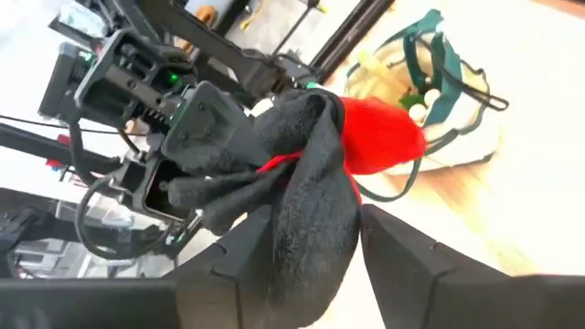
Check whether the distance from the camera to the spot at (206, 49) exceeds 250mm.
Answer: Yep.
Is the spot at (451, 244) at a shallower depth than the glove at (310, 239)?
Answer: Nope.
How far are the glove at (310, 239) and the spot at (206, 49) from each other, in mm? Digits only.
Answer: 545
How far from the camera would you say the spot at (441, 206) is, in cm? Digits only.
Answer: 39.7
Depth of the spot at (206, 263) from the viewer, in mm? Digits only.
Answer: 62
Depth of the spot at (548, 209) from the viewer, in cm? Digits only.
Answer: 31.6
